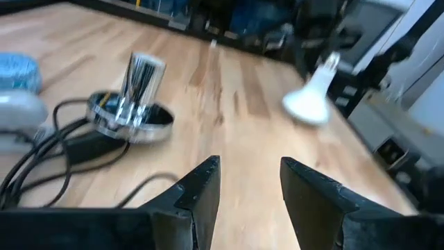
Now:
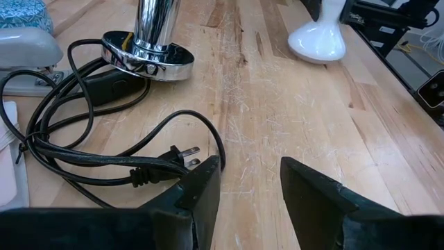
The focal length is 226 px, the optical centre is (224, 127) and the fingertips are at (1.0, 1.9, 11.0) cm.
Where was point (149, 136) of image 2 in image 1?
[125, 199]
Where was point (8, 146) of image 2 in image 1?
out of view
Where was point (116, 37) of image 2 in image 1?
[103, 98]
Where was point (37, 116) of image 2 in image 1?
[11, 177]
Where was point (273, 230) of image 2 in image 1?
out of view
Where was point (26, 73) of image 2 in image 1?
[8, 132]
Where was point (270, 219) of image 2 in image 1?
out of view
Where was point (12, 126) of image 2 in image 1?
out of view
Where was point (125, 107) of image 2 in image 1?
[103, 166]
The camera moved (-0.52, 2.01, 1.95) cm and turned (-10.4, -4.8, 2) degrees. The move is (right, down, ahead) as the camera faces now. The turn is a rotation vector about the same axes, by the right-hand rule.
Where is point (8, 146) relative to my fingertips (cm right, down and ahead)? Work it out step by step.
In image 1: out of view, so can't triangulate
Depth ≈ 16.0 cm
Right of the camera ≈ -15.5 cm
Down from the camera ≈ 1.4 cm
Offset = (right, down, depth) - fingertips = (-15.5, 1.4, 16.0) - (1.0, 1.9, 11.0) = (-16.5, -0.5, 5.0) cm
Is that point where the fingertips would close? no
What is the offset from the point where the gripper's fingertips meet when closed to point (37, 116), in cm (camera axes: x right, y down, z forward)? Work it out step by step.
In image 1: (11, 177)
Lens distortion: small
Without the rotation = (11, 177) rotated by (10.4, 4.8, -2) degrees = (50, 140)
Disparity in y = 140 - 116 = 24 px
Pixels from centre = 140 - 127 = 13 px
Depth = (focal length · move down - pixels from centre · move ahead) / disparity = (226 · 2.01 - 13 · 1.95) / 24 = (454.26 - 25.35) / 24 = 428.91 / 24 = 17.9 cm
Right of the camera ≈ -15.1 cm
Down from the camera ≈ -0.9 cm
Offset = (right, down, depth) - fingertips = (-15.1, -0.9, 17.9) - (1.0, 1.9, 11.0) = (-16.1, -2.8, 6.9) cm
Is that point where the fingertips would close? no
